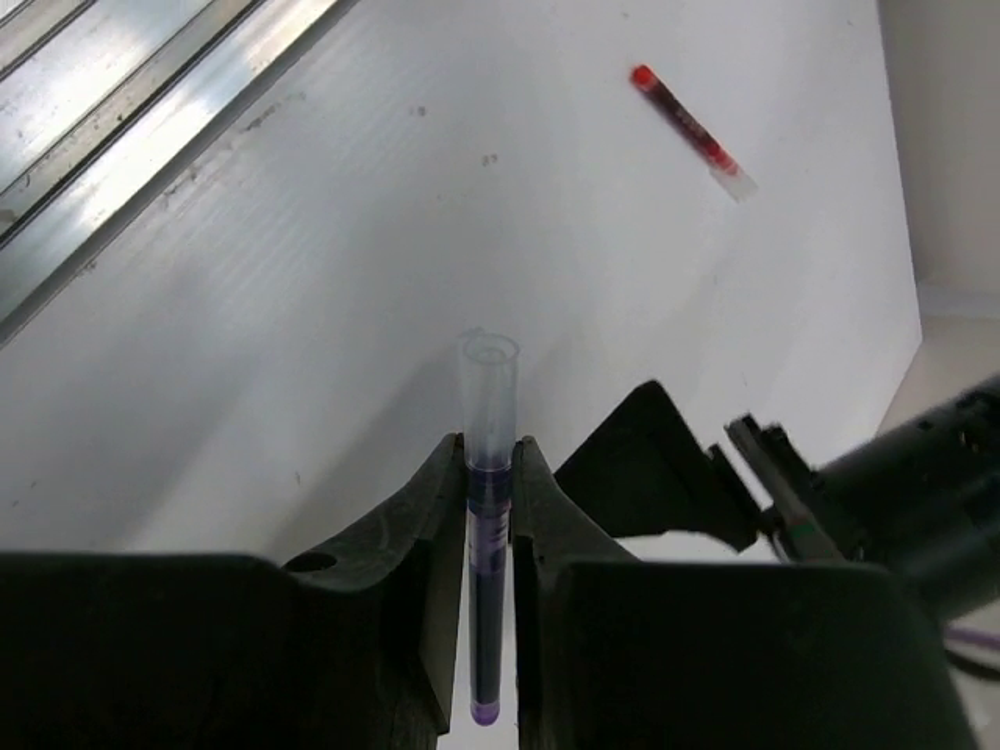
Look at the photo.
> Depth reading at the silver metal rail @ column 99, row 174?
188 millimetres
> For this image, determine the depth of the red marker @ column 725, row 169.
404 millimetres
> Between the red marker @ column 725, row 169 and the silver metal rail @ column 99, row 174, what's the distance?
352 millimetres
